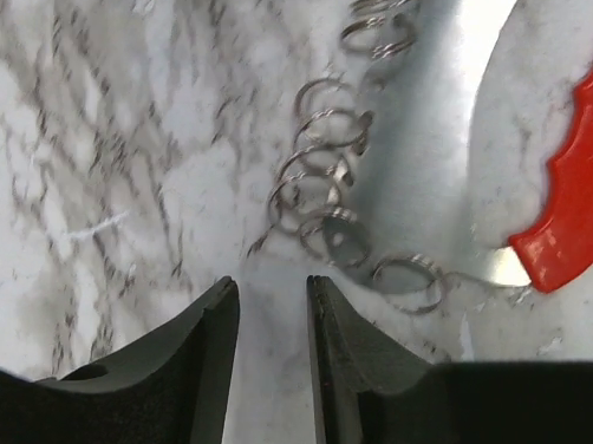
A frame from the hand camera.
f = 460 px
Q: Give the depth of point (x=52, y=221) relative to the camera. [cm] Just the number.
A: 17
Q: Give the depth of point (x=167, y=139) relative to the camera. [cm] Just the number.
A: 16
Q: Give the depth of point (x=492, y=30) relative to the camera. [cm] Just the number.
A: 14
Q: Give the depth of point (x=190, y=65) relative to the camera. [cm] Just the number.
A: 15
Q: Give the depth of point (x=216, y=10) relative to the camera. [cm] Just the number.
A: 15
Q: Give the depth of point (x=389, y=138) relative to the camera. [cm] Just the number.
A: 15
